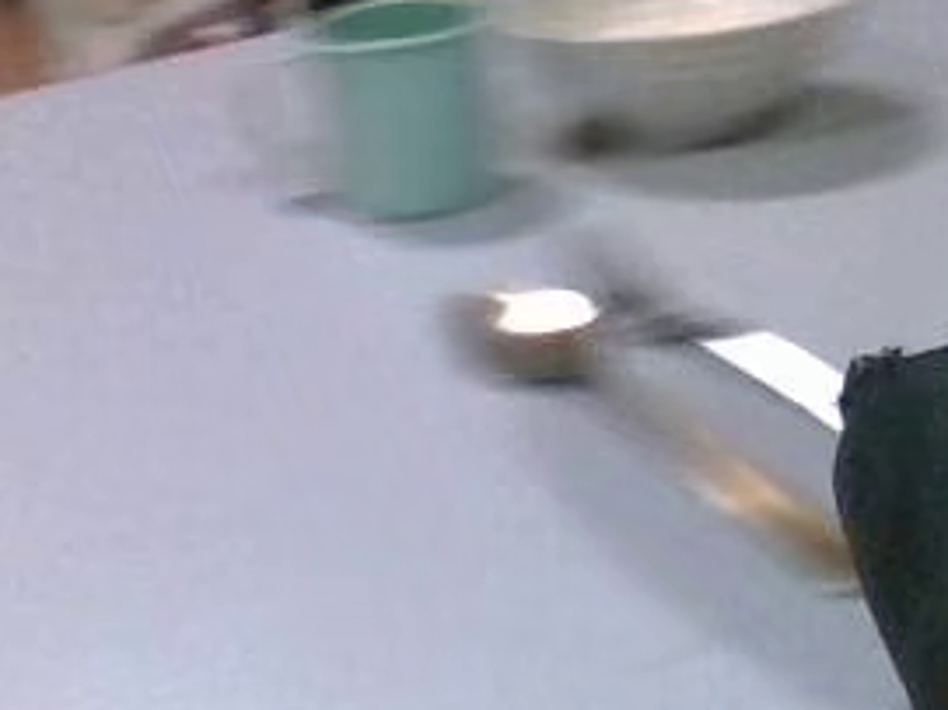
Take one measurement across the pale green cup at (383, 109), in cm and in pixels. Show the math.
Actual span ≈ 7.1 cm
Endpoints: (324, 115), (488, 100)
Span in pixels = √((488 − 324)² + (115 − 100)²) = 165 px
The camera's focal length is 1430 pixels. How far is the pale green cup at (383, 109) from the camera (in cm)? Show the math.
Distance from the camera = focal length × actual span / span in pixels = 1430 × 7.1 / 165 = 61.5 cm
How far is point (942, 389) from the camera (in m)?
0.089
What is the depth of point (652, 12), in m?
0.711
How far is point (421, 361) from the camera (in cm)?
50.3
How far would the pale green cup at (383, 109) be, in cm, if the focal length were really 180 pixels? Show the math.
Distance from the camera = focal length × actual span / span in pixels = 180 × 7.1 / 165 = 7.7 cm
